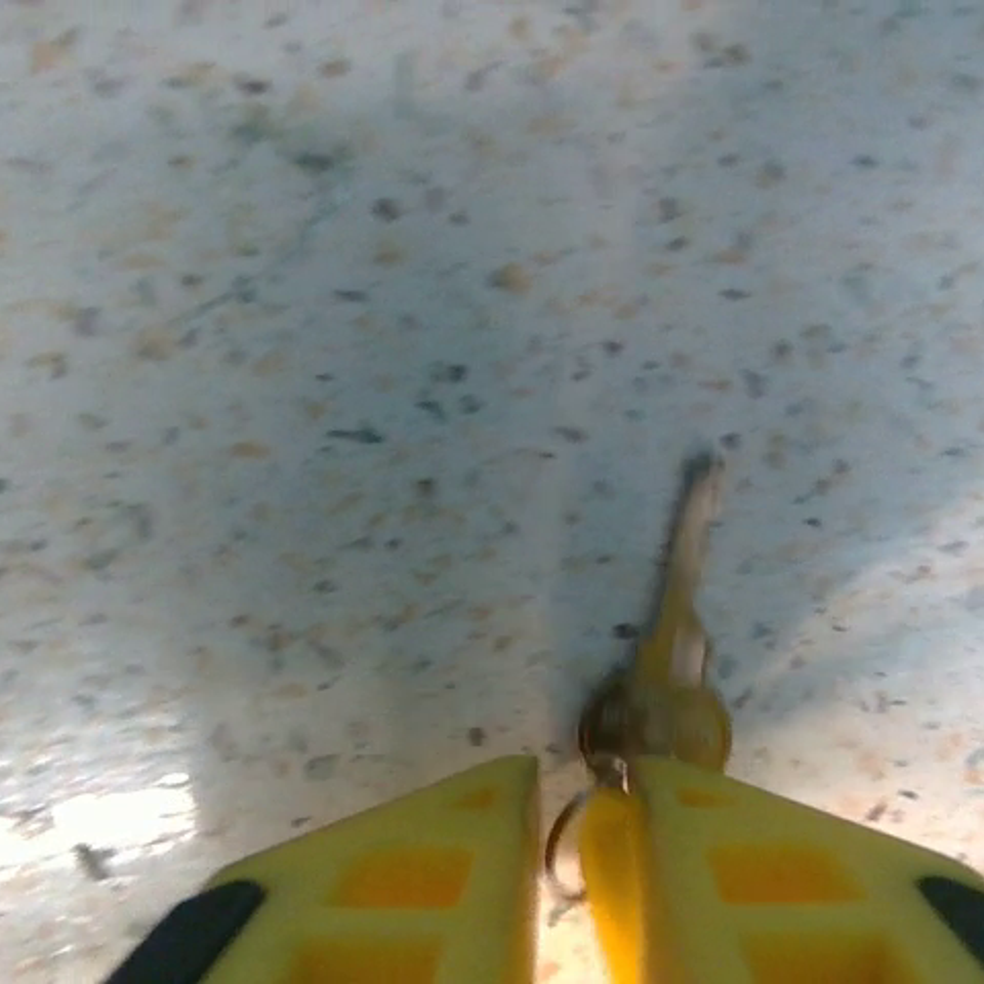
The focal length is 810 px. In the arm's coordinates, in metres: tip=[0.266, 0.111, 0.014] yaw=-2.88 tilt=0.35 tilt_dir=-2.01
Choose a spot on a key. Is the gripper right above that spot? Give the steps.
Key: at (677, 616)
Where the gripper would land: (576, 779)
Offset right in the image ≈ 0.012 m
Offset up in the image ≈ 0.019 m
Image right, in the arm's axes = (cos(yaw), sin(yaw)) = (cos(-2.88), sin(-2.88)) = (-0.966, -0.259)
Image up, in the arm's axes = (-sin(yaw), cos(yaw)) = (0.259, -0.966)
Move = offset right × image right + offset up × image up = 0.012 × (-0.966, -0.259) + 0.019 × (0.259, -0.966) = (-0.007, -0.021) m
New position = tip + move = (0.266, 0.111) + (-0.007, -0.021) = (0.259, 0.090) m
Distance to move = √((-0.007)² + (-0.021)²) = 0.022 m
Lined up (within 0.02 m)? 0.022 ≥ 0.02, so no
